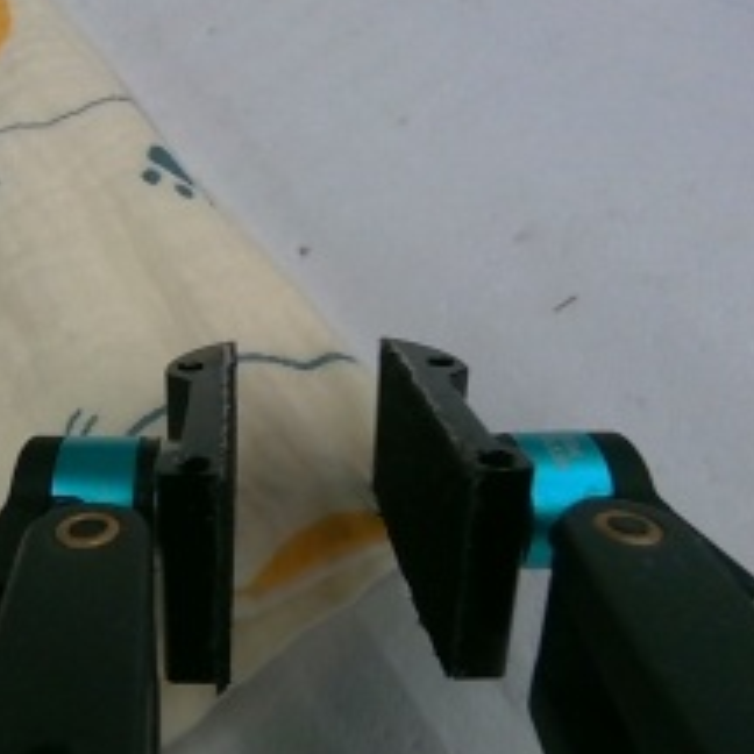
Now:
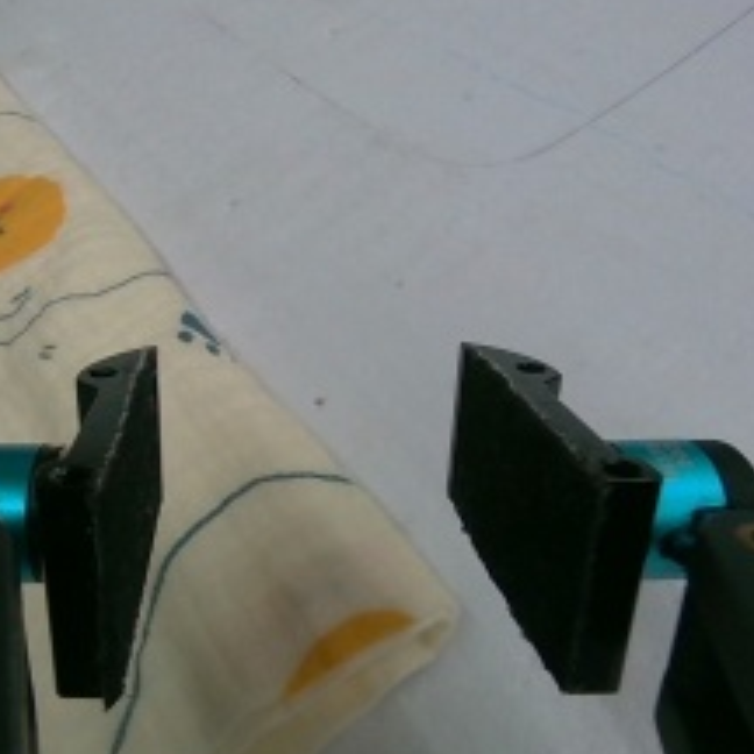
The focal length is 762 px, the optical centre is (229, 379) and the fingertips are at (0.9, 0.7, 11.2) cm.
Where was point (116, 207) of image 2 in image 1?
[72, 23]
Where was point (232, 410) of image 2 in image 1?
[204, 269]
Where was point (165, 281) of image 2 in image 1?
[129, 108]
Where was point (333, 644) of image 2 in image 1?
[309, 539]
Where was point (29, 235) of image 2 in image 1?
out of view
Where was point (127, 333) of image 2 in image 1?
[84, 171]
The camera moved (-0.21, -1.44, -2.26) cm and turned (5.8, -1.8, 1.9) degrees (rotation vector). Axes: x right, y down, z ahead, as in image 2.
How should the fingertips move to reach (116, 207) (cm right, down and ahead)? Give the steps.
Same point in image 1: (72, 23)
Lens distortion: small
Corrected for the turn = (72, 23) rotated by (-5.8, 1.8, -1.9) degrees = (93, 119)
Disparity in y = 119 - 207 = -88 px
Pixels from centre = 119 - 379 = -260 px
Depth = (focal length * move down - pixels from centre * move ahead) / disparity = (762 * (-1.44) - (-260) * (-2.26)) / (-88) = (-1097.28 - 587.6) / (-88) = -1684.88 / (-88) = 19.1 cm
Right of the camera = (x - centre x) * depth / focal length = (116 - 229) * 19.1 / 762 = -2.8 cm
Down from the camera = (y - centre y) * depth / focal length = (207 - 379) * 19.1 / 762 = -4.3 cm
Offset = (right, down, depth) - fingertips = (-2.8, -4.3, 19.1) - (0.9, 0.7, 11.2) = (-3.7, -5.0, 7.9) cm
Would closing now pinch that exact spot? no
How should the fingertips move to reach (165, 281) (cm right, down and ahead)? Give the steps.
Same point in image 1: (129, 108)
Lens distortion: small
Corrected for the turn = (129, 108) rotated by (-5.8, 1.8, -1.9) degrees = (149, 196)
Disparity in y = 196 - 281 = -85 px
Pixels from centre = 196 - 379 = -183 px
Depth = (focal length * move down - pixels from centre * move ahead) / disparity = (762 * (-1.44) - (-183) * (-2.26)) / (-85) = (-1097.28 - 413.58) / (-85) = -1510.86 / (-85) = 17.8 cm
Right of the camera = (x - centre x) * depth / focal length = (165 - 229) * 17.8 / 762 = -1.5 cm
Down from the camera = (y - centre y) * depth / focal length = (281 - 379) * 17.8 / 762 = -2.3 cm
Offset = (right, down, depth) - fingertips = (-1.5, -2.3, 17.8) - (0.9, 0.7, 11.2) = (-2.4, -3.0, 6.6) cm
Would closing now pinch that exact spot? no
